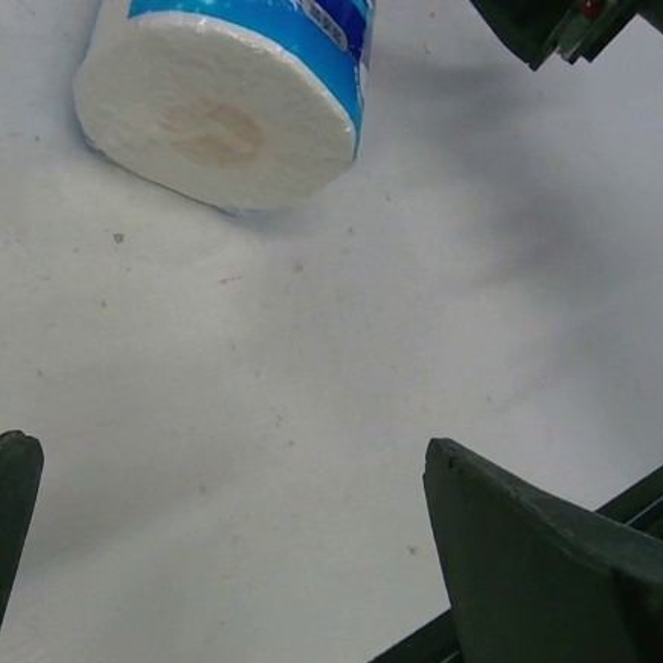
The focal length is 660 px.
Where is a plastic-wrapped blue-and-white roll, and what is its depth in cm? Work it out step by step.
Pixel: (220, 83)
Edges: (76, 105), (363, 105)
Size in the image = 363 - 76 = 287 px
Real size ≈ 10.8 cm
Distance from the camera = focal length · real size / size in the image = 660 · 10.8 / 287 = 24.8 cm
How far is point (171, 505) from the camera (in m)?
0.278
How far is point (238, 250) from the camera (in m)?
0.316
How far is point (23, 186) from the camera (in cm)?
26.8
